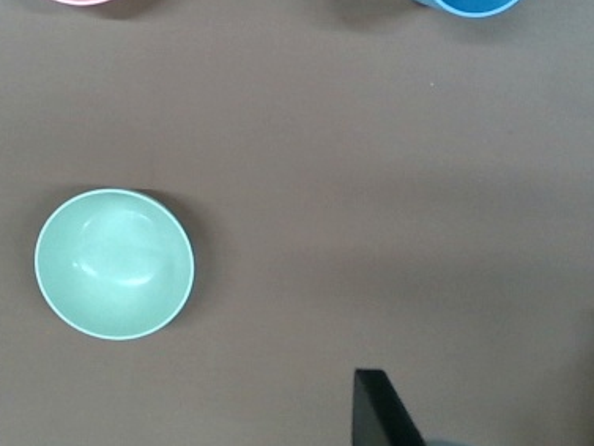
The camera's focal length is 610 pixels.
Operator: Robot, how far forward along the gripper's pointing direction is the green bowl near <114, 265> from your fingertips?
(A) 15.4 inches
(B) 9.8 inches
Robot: (A)
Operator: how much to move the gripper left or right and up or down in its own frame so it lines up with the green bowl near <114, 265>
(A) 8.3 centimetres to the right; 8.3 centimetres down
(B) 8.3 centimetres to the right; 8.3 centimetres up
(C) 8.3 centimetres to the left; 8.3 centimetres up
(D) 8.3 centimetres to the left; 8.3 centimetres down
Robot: (D)
